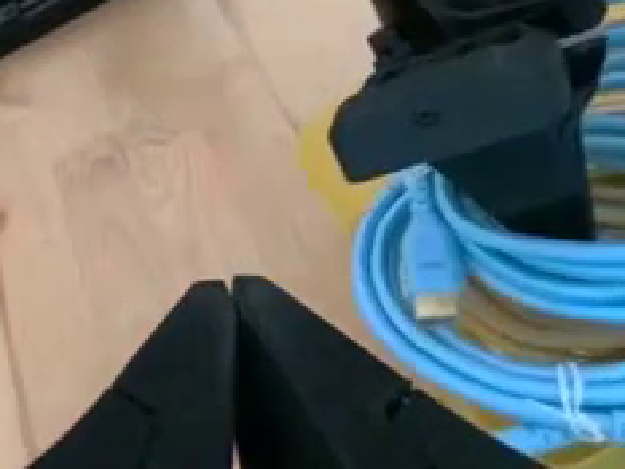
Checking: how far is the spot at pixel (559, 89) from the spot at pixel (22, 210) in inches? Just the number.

15

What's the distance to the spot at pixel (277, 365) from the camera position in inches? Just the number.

3

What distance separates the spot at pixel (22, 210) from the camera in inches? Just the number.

20

